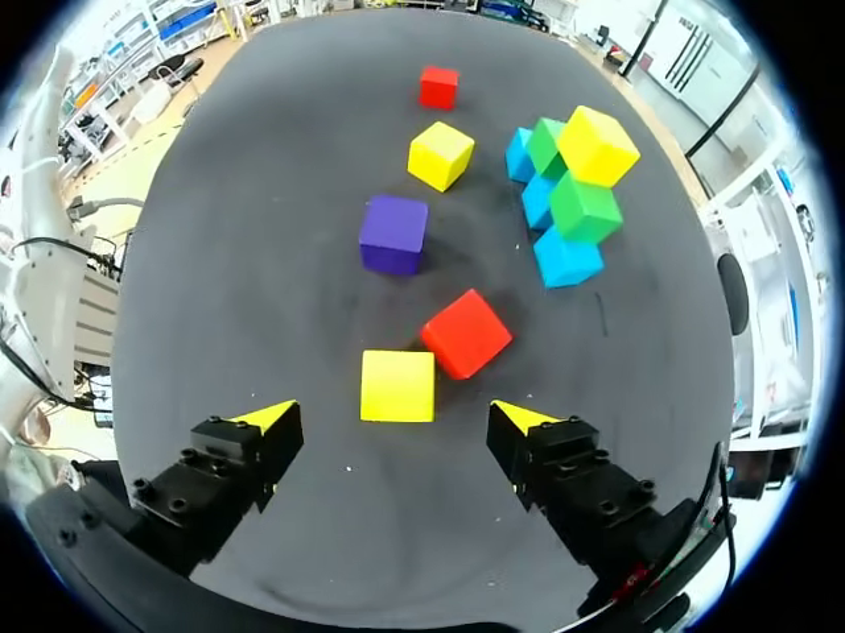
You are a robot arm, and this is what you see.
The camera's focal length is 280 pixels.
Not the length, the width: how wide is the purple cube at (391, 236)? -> Something like 30 millimeters.
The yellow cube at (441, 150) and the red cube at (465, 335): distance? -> Somewhere around 109 millimeters.
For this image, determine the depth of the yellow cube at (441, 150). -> Looks like 146 millimeters.
